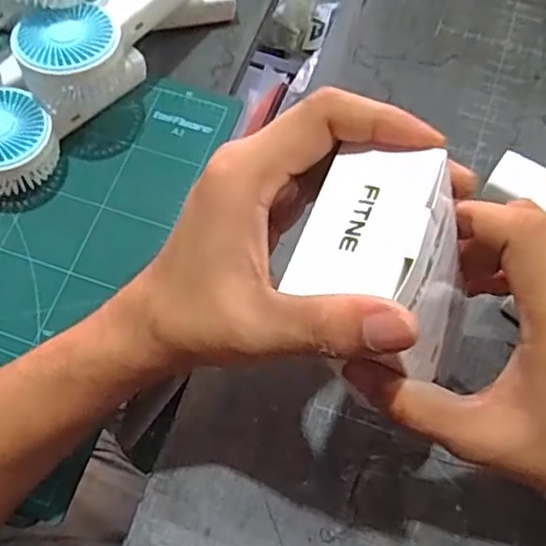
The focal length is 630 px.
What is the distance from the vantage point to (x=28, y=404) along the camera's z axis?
26.8 centimetres

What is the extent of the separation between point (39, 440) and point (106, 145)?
223mm

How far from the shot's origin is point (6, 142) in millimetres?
385

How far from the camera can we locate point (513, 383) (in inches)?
10.28

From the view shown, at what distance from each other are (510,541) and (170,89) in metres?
0.358

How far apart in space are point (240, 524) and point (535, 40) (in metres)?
0.395

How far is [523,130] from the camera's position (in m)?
0.446

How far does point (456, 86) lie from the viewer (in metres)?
0.461

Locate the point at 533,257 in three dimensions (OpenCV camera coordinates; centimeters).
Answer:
(10.1, -0.5, 25.3)

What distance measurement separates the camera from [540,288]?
25.1 cm

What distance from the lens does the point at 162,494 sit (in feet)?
1.114

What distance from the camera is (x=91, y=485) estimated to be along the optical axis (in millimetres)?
575

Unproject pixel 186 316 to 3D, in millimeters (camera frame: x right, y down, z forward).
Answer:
(-34, 18, 243)

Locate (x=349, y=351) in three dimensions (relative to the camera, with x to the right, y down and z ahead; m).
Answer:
(0.024, 0.026, 0.203)

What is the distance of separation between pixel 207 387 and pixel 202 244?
5.76 inches

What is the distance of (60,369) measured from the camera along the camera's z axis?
26.6cm

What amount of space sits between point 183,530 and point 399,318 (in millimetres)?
208
